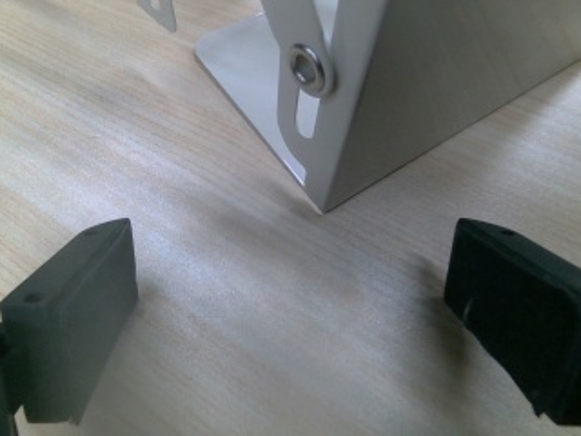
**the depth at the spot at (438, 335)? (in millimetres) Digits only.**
102

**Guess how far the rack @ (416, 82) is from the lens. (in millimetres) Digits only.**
86

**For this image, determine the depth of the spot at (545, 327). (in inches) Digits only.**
2.7

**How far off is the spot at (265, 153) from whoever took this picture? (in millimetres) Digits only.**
125

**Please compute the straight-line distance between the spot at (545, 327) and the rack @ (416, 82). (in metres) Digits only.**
0.052

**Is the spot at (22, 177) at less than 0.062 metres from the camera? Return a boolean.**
False

